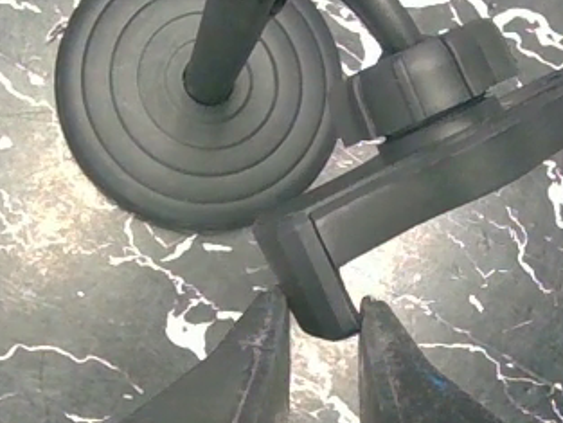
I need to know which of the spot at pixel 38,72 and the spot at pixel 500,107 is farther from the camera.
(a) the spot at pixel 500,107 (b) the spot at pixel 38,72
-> b
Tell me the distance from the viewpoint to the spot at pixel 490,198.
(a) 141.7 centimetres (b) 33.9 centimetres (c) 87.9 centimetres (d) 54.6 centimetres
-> b
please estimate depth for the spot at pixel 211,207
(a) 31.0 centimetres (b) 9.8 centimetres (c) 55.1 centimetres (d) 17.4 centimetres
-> a
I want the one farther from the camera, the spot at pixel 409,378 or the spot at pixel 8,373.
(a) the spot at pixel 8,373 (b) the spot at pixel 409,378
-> a
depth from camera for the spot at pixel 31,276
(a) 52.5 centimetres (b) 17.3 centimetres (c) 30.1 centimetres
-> c
